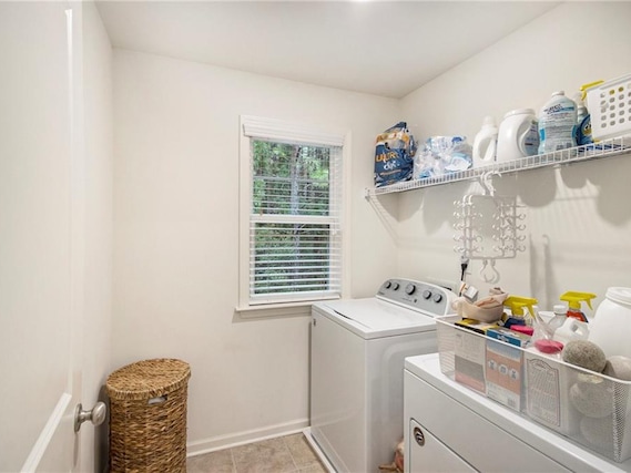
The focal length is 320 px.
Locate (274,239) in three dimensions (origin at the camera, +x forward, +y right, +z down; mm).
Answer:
(2269, -295, 23)

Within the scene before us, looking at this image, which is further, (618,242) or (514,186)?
(514,186)

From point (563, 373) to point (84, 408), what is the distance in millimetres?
1792

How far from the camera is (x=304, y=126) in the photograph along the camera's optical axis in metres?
2.29

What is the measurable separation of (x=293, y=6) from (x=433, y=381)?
1745mm

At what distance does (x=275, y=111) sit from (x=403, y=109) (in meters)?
1.06

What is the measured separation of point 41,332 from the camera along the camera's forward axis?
0.63 meters

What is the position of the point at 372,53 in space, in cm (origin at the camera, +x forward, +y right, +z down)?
(197, 34, -111)

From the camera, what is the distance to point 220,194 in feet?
6.89

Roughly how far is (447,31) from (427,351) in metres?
1.73

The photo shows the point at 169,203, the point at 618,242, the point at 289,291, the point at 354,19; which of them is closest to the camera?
the point at 618,242

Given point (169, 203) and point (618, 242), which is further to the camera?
point (169, 203)

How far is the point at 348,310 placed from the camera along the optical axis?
2040 millimetres

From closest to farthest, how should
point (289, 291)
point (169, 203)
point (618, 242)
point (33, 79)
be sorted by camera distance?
point (33, 79)
point (618, 242)
point (169, 203)
point (289, 291)

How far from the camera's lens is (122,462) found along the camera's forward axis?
5.09ft

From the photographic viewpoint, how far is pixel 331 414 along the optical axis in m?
1.96

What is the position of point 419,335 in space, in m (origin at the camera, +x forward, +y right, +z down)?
(1.72, 0.54, 0.52)

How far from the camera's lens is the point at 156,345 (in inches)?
76.6

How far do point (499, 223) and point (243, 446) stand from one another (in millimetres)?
2099

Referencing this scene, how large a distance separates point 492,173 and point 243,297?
163cm

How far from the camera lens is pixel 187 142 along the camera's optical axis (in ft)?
6.62

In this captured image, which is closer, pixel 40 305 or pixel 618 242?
pixel 40 305

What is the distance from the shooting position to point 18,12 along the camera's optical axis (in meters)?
0.54
